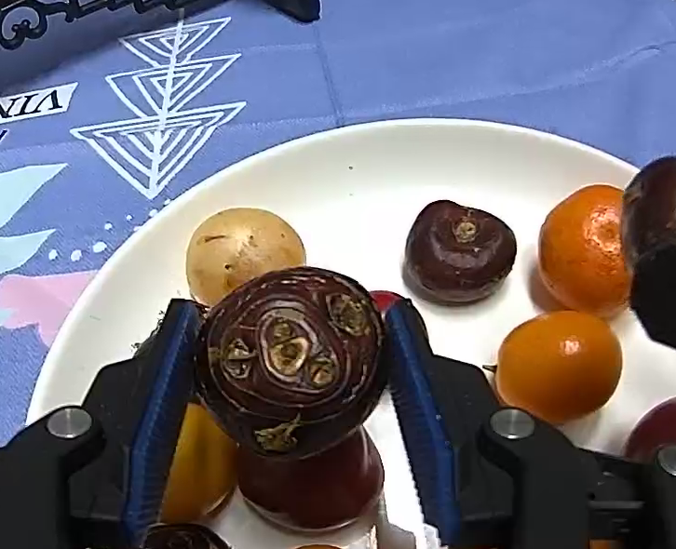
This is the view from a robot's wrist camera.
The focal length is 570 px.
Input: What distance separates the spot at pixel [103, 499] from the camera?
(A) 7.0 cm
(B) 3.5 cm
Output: (A) 7.0 cm
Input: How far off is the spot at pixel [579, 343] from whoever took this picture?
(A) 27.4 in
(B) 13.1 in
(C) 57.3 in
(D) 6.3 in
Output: (D) 6.3 in
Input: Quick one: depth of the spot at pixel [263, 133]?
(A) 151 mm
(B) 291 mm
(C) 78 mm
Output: (B) 291 mm
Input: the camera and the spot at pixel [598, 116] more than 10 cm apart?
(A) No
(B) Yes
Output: (B) Yes
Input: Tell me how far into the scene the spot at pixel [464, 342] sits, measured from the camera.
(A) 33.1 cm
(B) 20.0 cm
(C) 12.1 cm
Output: (B) 20.0 cm
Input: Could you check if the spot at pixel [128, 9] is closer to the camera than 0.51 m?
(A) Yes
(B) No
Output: (A) Yes
